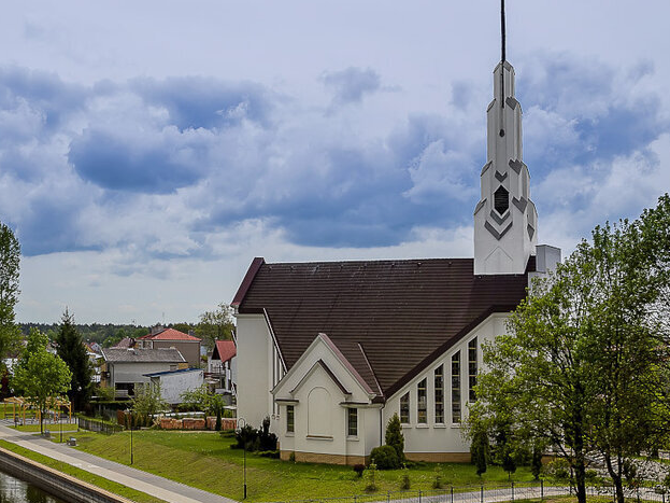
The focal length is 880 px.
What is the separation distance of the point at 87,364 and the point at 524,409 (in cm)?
4894

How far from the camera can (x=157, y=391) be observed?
201 feet

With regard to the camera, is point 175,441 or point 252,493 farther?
point 175,441

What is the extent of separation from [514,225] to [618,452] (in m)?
19.8

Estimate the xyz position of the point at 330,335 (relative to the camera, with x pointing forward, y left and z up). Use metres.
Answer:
(42.76, 0.24, -4.04)

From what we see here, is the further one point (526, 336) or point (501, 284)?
point (501, 284)

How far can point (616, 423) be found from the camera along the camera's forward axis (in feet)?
77.8

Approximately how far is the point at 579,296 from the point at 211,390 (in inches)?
1826

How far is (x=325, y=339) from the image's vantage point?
38905 mm

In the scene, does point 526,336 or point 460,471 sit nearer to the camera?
point 526,336

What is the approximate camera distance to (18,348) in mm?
74515

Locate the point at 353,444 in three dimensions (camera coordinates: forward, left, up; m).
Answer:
(37.88, -0.74, -8.16)

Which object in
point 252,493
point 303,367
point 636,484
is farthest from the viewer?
point 303,367

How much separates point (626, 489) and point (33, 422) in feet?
151

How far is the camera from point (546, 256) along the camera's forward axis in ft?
141

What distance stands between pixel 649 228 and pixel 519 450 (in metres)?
7.25

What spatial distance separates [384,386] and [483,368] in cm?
442

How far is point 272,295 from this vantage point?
46.0 metres

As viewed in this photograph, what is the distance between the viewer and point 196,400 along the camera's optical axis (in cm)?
6290

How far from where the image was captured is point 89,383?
224ft

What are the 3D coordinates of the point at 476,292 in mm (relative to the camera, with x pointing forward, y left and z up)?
(41893, -6596, -1894)

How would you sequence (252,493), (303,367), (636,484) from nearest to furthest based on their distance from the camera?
(636,484) → (252,493) → (303,367)

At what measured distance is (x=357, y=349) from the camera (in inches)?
1620
